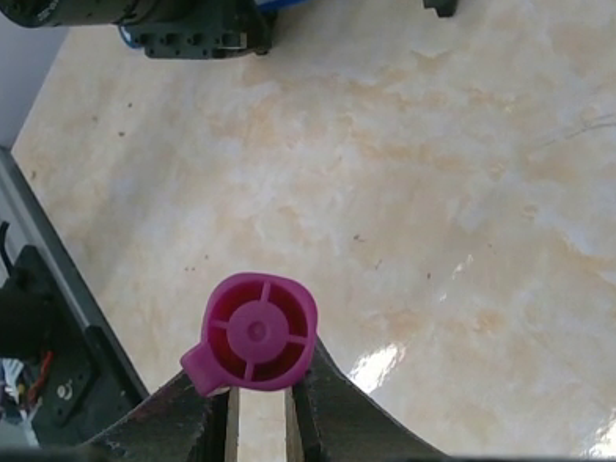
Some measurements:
**Find the distance between the surface at (110,278) and the camera.**
I'd estimate 20.7 inches.

**For the log: distance between the surface at (387,340) and the magenta marker located at (250,333)?**
About 10.2 inches apart.

**For this photo, is the surface at (454,176) or the magenta marker located at (250,333) closer to the camera?**
The closer one is the magenta marker located at (250,333).

**How far does the camera sit from the surface at (591,271)?**
It's 11.1 inches away.

**From the camera, how far is the surface at (387,340)?**
I'd estimate 13.4 inches.

**what depth is the surface at (211,21) at**
Somewhere near 14.0 inches.

**Depth of the surface at (454,382) from the viewer?**
Somewhere near 12.3 inches.

